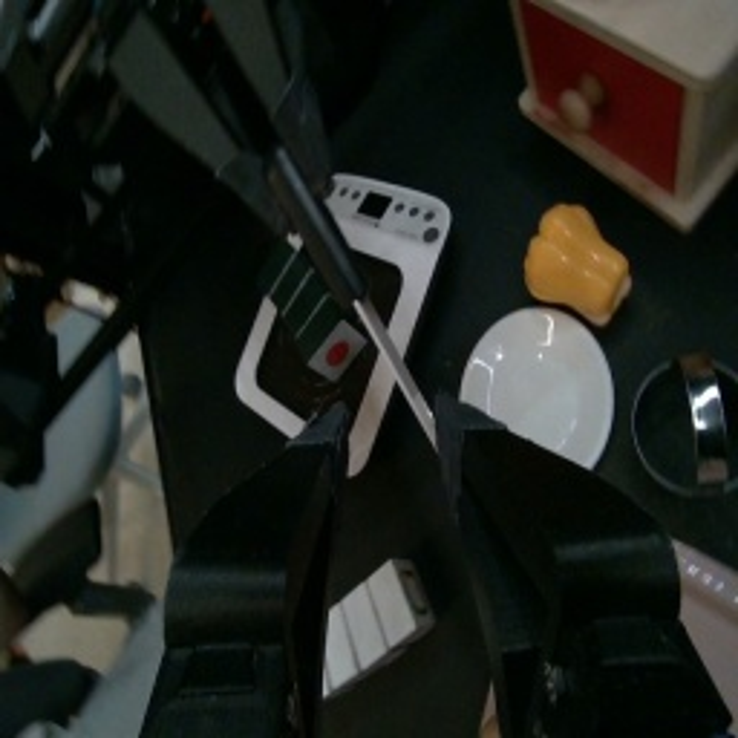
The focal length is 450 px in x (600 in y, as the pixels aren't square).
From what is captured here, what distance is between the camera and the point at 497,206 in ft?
1.174

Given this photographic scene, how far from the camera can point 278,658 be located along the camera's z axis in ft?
0.233

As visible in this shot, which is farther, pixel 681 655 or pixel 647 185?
pixel 647 185

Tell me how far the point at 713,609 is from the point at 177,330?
50.1 cm

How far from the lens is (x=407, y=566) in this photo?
30.4 cm

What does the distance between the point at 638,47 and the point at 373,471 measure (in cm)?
25.2

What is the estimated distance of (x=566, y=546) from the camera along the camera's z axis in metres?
0.073

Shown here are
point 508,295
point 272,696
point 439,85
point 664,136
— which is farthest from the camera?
point 439,85

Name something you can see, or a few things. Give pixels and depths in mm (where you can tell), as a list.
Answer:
- white scale (413,258): 342 mm
- blade (370,318)

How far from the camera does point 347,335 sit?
0.331 metres

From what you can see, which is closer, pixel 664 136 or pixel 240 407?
pixel 664 136

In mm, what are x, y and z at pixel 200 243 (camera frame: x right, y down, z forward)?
(-201, -114, 542)

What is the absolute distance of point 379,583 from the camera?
28.7 cm

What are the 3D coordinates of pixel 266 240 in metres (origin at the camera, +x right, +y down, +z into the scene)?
(-0.108, -0.103, 0.481)

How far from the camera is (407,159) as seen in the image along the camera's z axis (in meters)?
0.416

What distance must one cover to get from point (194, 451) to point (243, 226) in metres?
0.195

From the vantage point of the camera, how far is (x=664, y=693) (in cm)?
6.5

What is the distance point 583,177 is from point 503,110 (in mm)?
89
